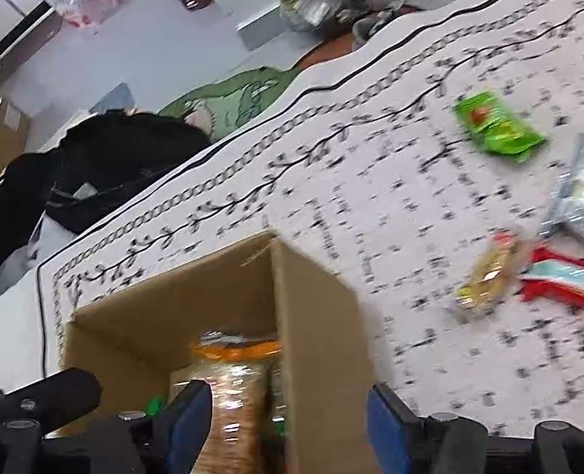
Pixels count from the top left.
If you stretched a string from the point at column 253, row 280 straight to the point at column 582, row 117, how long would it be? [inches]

8.7

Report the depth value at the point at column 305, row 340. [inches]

8.4

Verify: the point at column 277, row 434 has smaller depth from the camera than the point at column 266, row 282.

yes

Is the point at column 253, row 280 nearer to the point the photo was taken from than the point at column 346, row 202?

yes

